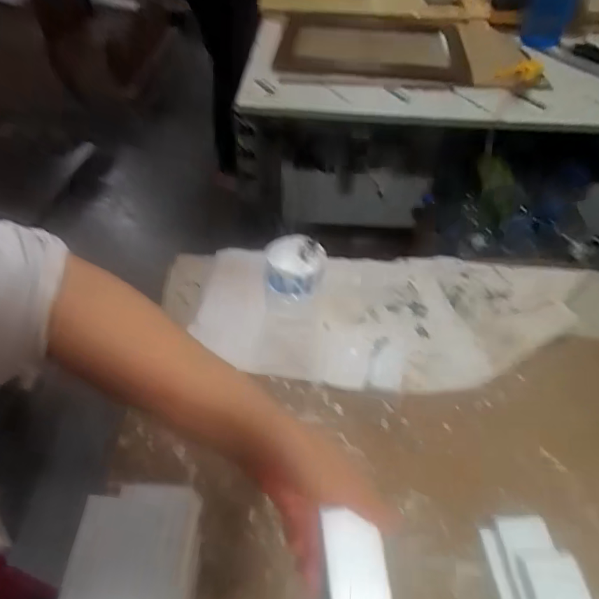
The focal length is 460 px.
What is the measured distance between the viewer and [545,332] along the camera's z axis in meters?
0.554

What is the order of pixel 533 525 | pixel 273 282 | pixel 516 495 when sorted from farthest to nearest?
pixel 273 282
pixel 516 495
pixel 533 525

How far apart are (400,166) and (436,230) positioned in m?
0.237

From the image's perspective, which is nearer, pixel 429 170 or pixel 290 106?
pixel 290 106

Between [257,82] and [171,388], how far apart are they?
40.46 inches

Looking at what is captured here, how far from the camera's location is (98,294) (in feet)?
1.099

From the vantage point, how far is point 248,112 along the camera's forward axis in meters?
1.074

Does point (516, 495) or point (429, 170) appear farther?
point (429, 170)

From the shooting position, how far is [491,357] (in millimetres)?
527

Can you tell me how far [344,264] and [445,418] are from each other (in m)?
0.247

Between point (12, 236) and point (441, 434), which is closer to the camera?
point (12, 236)

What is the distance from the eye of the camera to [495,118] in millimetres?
1004

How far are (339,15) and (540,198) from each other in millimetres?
903

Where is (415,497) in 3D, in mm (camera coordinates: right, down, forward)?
(107, 184, 424)

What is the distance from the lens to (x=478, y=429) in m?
0.470

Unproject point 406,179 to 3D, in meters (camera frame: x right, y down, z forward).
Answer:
(0.324, -0.362, 1.415)

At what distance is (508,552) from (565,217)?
3.750 ft

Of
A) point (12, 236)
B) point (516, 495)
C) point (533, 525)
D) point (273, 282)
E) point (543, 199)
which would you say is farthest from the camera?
point (543, 199)

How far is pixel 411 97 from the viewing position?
109.9 centimetres

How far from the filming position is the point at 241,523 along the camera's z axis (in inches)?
15.27

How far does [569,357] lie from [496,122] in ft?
2.146

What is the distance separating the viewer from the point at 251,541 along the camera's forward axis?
1.253ft

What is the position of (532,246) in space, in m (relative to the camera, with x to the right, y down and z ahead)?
(0.614, -0.138, 1.228)
